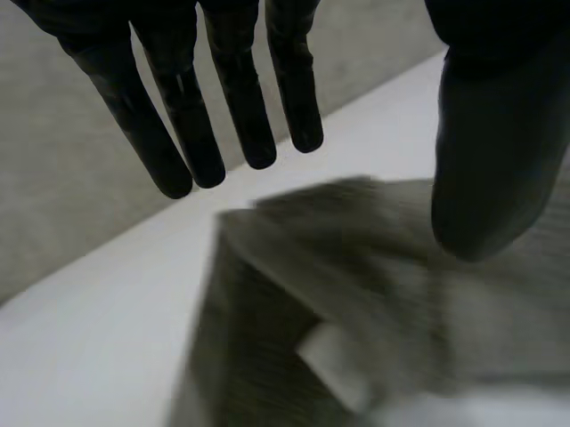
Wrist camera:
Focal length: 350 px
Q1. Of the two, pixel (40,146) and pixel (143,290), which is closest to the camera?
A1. pixel (143,290)

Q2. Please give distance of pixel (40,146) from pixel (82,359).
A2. around 40cm

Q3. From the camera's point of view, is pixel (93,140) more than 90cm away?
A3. no

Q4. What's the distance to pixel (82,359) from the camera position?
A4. around 32cm

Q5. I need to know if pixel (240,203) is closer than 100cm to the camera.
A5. yes

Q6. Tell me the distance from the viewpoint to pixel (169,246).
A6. around 47cm

